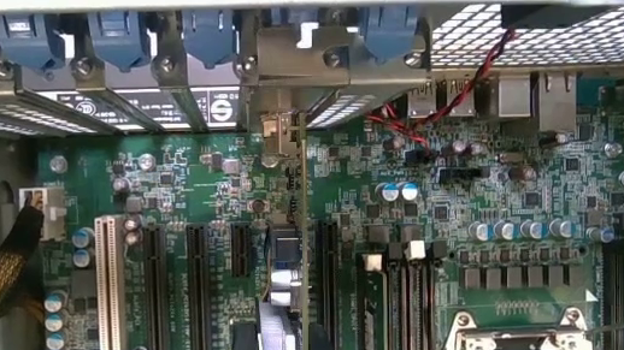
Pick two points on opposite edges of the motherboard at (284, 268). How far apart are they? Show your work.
Real size ≈ 27.4 cm
Edge pixels: (43, 268), (602, 268)
Size in the image = 602 − 43 = 559 px
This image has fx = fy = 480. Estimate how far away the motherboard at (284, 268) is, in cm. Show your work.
Distance from the camera = focal length × real size ÷ size in the image = 480 × 27.4 ÷ 559 = 23.5 cm
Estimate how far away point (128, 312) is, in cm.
22.7
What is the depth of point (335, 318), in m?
0.23
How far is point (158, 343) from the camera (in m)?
0.23
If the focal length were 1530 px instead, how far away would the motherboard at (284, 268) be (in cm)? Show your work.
Distance from the camera = focal length × real size ÷ size in the image = 1530 × 27.4 ÷ 559 = 75.0 cm
